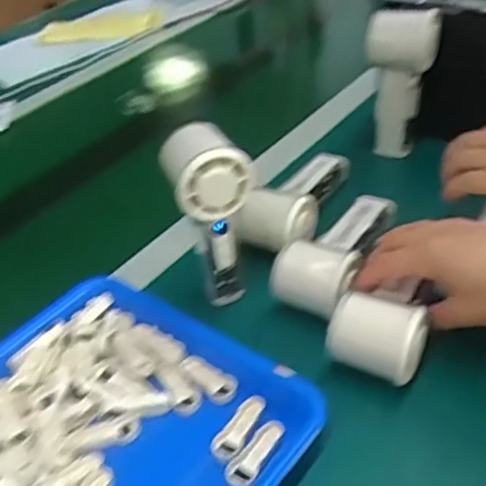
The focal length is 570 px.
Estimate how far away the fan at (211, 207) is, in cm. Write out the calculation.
Edge pixels: (181, 127), (241, 297)
True span ≈ 14.8 cm
Span in the image = sqrt((241 - 181)^2 + (297 - 127)^2) = 180 px
Depth = focal length * true span / span in the image = 570 * 14.8 / 180 = 46.9 cm
